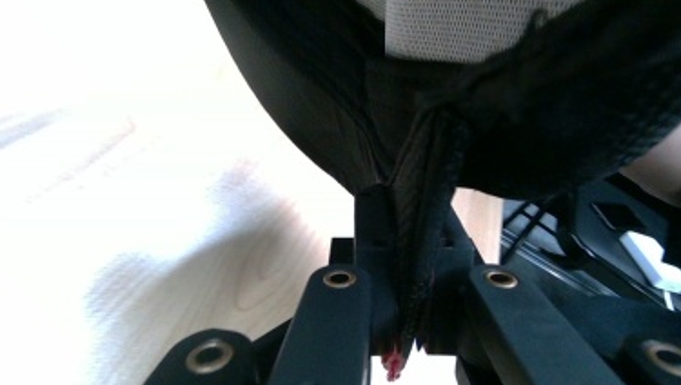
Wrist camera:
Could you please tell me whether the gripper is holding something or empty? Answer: Holding something
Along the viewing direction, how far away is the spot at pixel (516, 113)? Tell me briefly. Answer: Somewhere near 6.4 cm.
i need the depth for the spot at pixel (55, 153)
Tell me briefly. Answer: Around 25.2 cm.
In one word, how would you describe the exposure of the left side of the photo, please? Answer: Overexposed
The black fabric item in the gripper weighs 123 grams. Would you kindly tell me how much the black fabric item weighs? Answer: The black fabric item weighs 123 grams.
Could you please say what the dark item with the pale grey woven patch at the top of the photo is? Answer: It appears to be a black fabric item, such as a bag or pouch, with a light grey mesh section.
